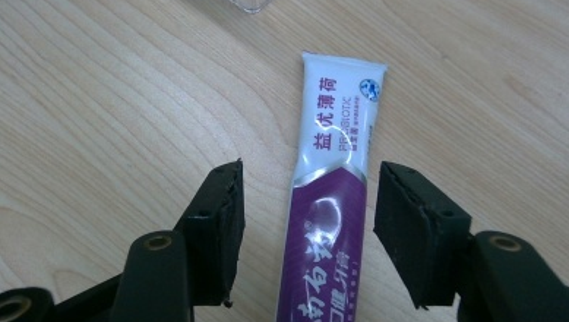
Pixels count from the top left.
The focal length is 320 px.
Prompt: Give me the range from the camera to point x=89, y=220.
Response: 154 mm

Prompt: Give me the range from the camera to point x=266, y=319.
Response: 143 mm

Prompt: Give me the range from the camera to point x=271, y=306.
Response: 145 mm

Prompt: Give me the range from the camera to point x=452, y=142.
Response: 166 mm

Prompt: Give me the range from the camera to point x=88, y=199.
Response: 157 mm

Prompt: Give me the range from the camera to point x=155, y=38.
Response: 181 mm

